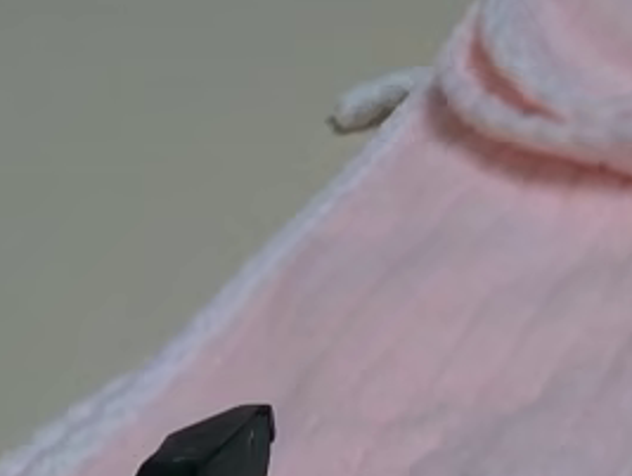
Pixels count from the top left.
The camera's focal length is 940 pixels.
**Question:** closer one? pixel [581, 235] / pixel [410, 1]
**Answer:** Pixel [581, 235]

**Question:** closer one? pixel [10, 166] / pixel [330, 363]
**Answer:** Pixel [330, 363]

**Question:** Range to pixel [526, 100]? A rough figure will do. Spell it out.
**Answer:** Two hundred seventy-four millimetres

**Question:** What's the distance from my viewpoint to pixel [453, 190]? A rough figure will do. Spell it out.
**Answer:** Two hundred seventy-seven millimetres

